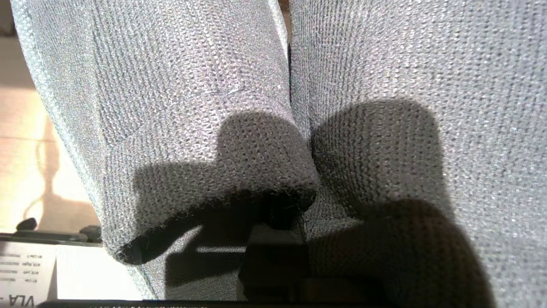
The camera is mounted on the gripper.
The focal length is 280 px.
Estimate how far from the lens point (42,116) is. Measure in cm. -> Around 62.7 cm.
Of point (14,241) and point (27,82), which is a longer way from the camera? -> The more distant is point (27,82).
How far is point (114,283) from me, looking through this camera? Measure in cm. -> Looks like 34.7 cm.
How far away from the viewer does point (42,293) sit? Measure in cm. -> It's 34.4 cm away.
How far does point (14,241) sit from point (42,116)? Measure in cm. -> 39.4 cm or so.
